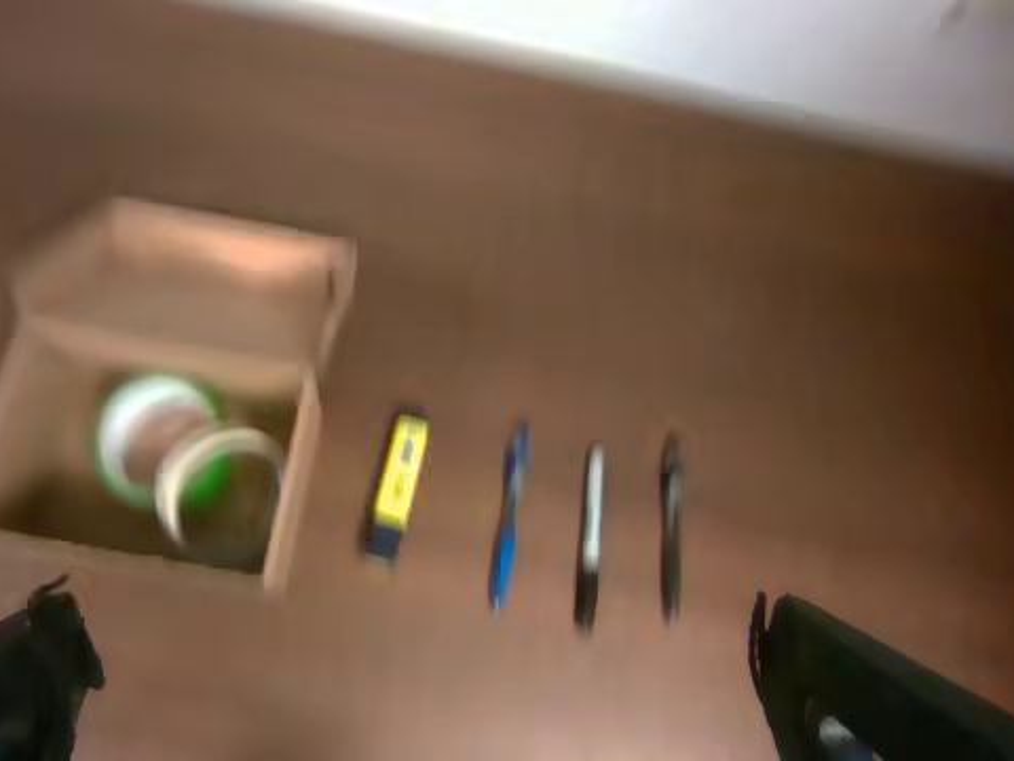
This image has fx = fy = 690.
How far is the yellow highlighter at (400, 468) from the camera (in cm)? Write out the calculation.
Real size ≈ 11.5 cm
Opposite edges: (379, 559), (414, 411)
Apparent size = √((414 − 379)² + (559 − 411)²) = 152 px
Depth = focal length × real size ÷ apparent size = 690 × 11.5 ÷ 152 = 52.2 cm
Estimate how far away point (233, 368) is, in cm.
47.2
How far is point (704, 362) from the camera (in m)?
0.59
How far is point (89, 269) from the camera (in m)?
0.51
